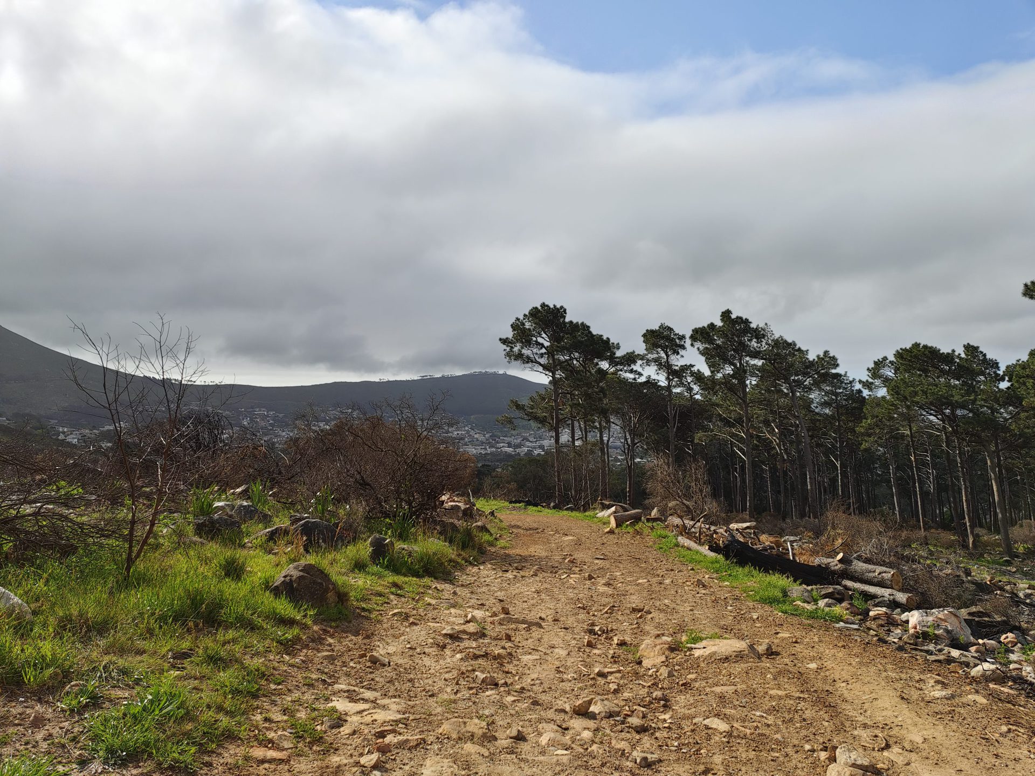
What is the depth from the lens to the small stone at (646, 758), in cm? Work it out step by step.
Opposite edges: (631, 756), (660, 760)
Actual size parallel to the image plane ≈ 17.3 cm
Size in pixels = √((660 − 631)² + (760 − 756)²) = 29 px
Focal length ≈ 530 px
Distance from the camera = focal length × actual size ÷ size in pixels = 530 × 17.3 ÷ 29 = 316.2 cm
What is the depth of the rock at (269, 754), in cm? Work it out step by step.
Opposite edges: (248, 752), (289, 759)
Actual size parallel to the image plane ≈ 22.7 cm
Size in pixels = √((289 − 248)² + (759 − 752)²) = 42 px
Distance from the camera = focal length × actual size ÷ size in pixels = 530 × 22.7 ÷ 42 = 286.5 cm
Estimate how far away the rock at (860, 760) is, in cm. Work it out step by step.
Opposite edges: (835, 759), (879, 771)
Actual size parallel to the image plane ≈ 27.0 cm
Size in pixels = √((879 − 835)² + (771 − 759)²) = 46 px
Distance from the camera = focal length × actual size ÷ size in pixels = 530 × 27.0 ÷ 46 = 311.1 cm
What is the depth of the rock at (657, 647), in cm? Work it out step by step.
Opposite edges: (637, 652), (677, 646)
Actual size parallel to the image plane ≈ 40.3 cm
Size in pixels = √((677 − 637)² + (652 − 646)²) = 40 px
Distance from the camera = focal length × actual size ÷ size in pixels = 530 × 40.3 ÷ 40 = 534.0 cm
